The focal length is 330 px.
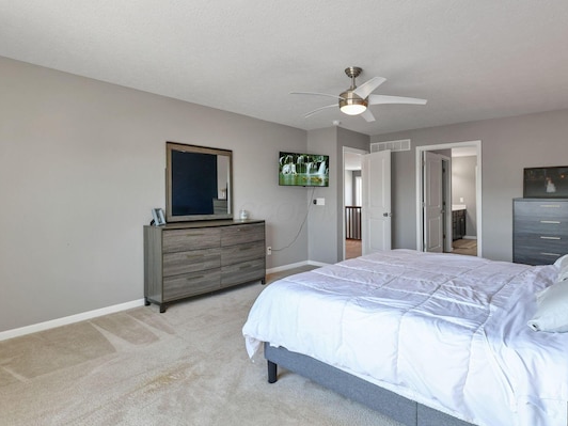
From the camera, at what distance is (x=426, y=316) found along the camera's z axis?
152 cm

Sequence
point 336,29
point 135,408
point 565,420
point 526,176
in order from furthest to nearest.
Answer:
point 526,176 > point 336,29 > point 135,408 > point 565,420

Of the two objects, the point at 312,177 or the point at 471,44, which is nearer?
the point at 471,44

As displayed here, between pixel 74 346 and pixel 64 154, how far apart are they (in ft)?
5.88

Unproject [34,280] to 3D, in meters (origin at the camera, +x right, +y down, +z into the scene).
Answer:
(-2.30, 0.62, 3.21)

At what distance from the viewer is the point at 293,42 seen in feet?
8.52

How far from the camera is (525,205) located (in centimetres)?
417

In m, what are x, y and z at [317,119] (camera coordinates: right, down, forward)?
(0.53, -1.44, 5.00)

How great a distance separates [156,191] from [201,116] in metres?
1.17

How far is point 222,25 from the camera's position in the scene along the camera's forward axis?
2389 millimetres

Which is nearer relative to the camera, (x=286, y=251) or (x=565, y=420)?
(x=565, y=420)

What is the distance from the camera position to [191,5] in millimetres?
2177

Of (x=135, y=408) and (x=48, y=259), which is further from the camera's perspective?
(x=48, y=259)

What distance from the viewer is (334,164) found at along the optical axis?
550cm

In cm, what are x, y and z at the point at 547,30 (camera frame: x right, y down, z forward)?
(194, -135, 229)

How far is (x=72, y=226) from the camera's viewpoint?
134 inches

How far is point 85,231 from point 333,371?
292 cm

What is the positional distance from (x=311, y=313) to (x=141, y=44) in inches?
97.6

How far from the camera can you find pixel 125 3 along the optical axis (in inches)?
85.8

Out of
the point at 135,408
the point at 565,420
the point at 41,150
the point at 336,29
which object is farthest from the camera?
the point at 41,150

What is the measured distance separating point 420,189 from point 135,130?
4.50 m

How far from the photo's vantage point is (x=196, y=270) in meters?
3.87

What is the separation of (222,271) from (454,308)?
9.77 feet
